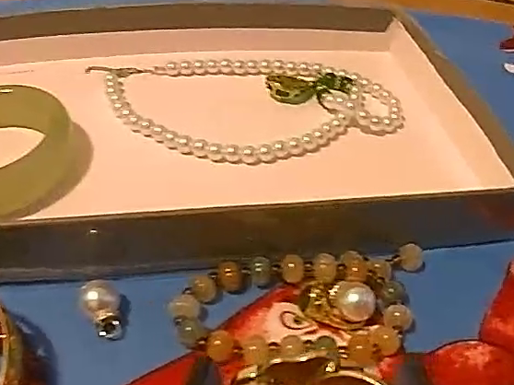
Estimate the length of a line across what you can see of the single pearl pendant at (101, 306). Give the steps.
Physical span: about 1.9 cm
Edge pixels: (100, 280), (103, 338)
Span in the image = sqrt((103 - 100)^2 + (338 - 280)^2) = 58 px
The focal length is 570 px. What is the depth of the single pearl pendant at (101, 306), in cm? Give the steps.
Depth = focal length * physical span / span in the image = 570 * 1.9 / 58 = 18.7 cm
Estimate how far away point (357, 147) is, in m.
0.271
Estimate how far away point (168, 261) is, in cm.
19.5
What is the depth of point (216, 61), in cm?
29.9
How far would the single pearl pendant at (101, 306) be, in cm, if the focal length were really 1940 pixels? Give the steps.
Depth = focal length * physical span / span in the image = 1940 * 1.9 / 58 = 63.6 cm
